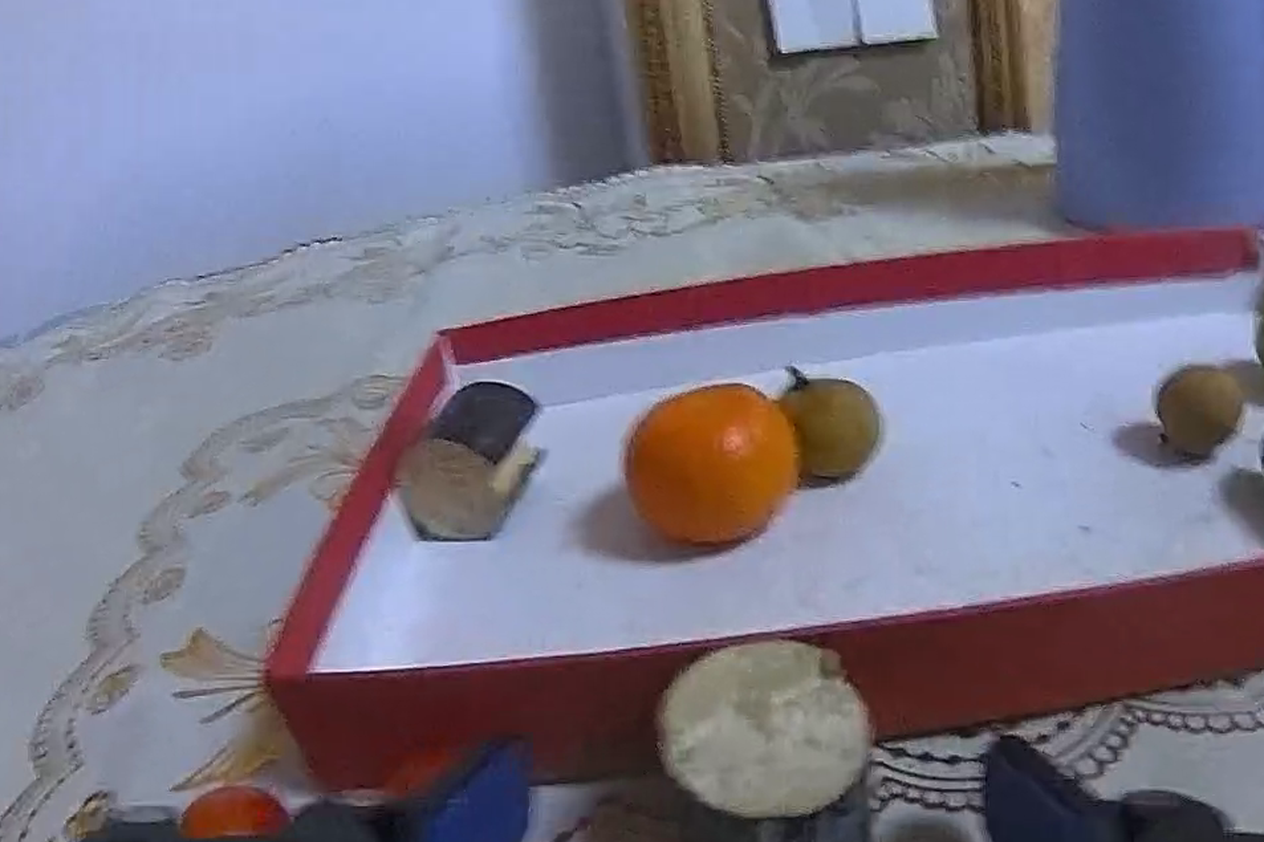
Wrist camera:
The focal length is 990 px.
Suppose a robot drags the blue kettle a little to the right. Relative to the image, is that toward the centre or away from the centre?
Away from the centre.
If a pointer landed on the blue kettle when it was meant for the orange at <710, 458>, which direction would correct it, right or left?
Left.
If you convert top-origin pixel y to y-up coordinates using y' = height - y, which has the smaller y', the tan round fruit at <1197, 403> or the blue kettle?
The tan round fruit.
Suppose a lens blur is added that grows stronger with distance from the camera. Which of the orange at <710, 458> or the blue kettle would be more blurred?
The blue kettle.
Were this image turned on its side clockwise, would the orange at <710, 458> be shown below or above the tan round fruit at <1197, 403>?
Above.
